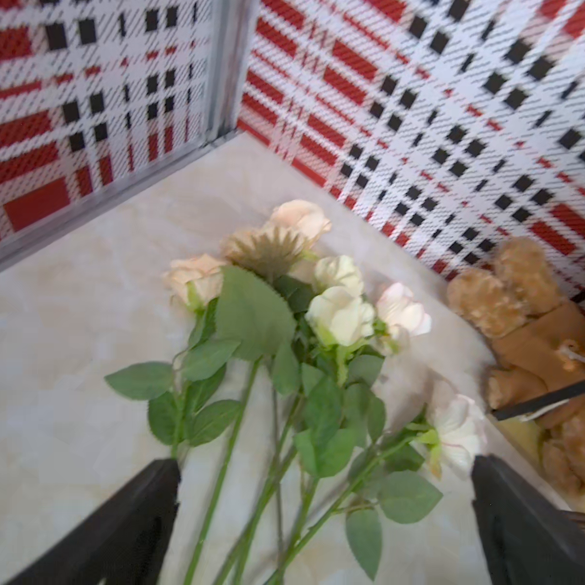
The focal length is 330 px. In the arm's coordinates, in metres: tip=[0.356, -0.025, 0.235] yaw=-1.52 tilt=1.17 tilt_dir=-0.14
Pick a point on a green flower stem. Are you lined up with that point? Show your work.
Green flower stem: at (197, 551)
Going straight down, the gripper lands at: (210, 528)
Gap right in the picture: about -0.008 m
Gap up in the picture: about -0.014 m
Picture right, in the arm's axes = (cos(yaw), sin(yaw)) = (cos(-1.52), sin(-1.52)) = (0.051, -0.999)
Picture up, in the arm's axes = (-sin(yaw), cos(yaw)) = (0.999, 0.051)
Move = gap right * picture right + gap up * picture up = -0.008 * (0.051, -0.999) + (-0.014) * (0.999, 0.051) = (-0.014, 0.007) m
New position = tip + move = (0.356, -0.025) + (-0.014, 0.007) = (0.342, -0.018) m
Distance to move = sqrt((-0.014)^2 + 0.007^2) = 0.016 m
Lined up (within 0.02 m)? 0.016 < 0.02, so yes
